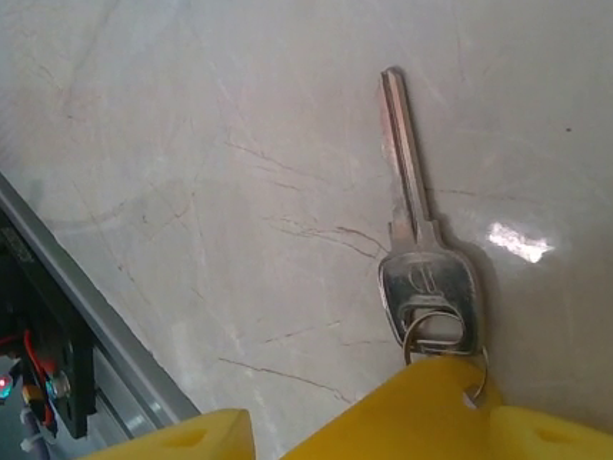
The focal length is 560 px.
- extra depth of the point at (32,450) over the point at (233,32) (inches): 9.4
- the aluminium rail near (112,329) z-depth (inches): 9.6
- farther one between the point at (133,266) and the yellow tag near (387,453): point at (133,266)
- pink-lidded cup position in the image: no pink-lidded cup visible
